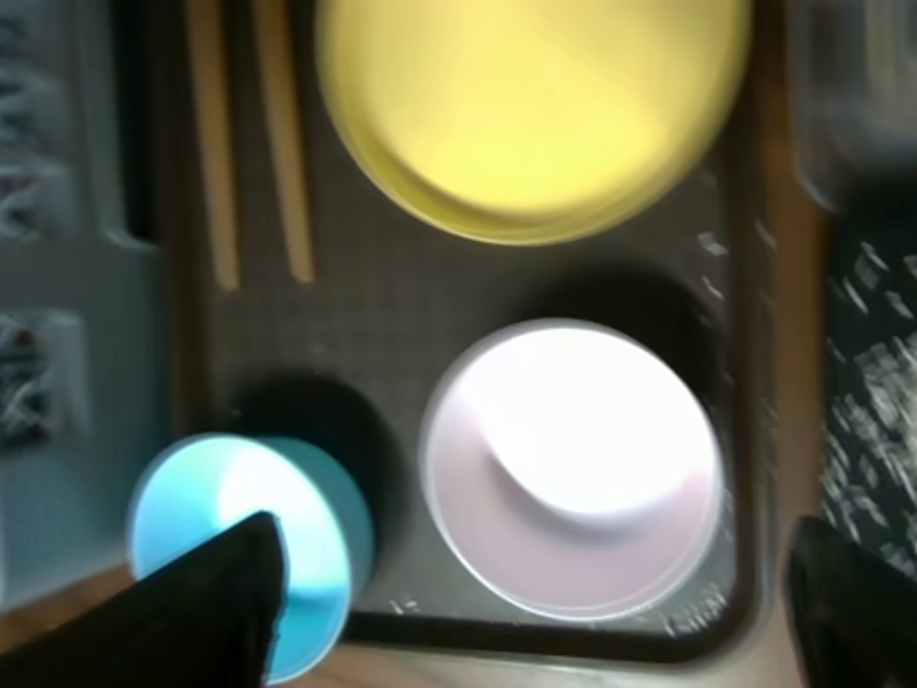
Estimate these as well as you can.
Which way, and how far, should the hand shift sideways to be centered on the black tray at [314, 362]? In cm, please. Just about 11.3 cm left.
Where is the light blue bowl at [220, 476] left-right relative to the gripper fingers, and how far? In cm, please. It's 16.4 cm left.
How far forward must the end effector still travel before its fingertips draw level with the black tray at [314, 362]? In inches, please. Estimated 8.6 in.
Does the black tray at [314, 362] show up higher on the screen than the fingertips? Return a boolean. True.
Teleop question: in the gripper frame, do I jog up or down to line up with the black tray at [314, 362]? Go down.
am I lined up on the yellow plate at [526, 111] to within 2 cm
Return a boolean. false
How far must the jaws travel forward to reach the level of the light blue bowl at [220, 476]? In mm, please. Something like 195 mm.
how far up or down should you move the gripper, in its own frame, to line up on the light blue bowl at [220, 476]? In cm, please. Move the gripper 13.0 cm down.
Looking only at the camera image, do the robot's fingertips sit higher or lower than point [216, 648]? The robot's fingertips are higher in the camera image.
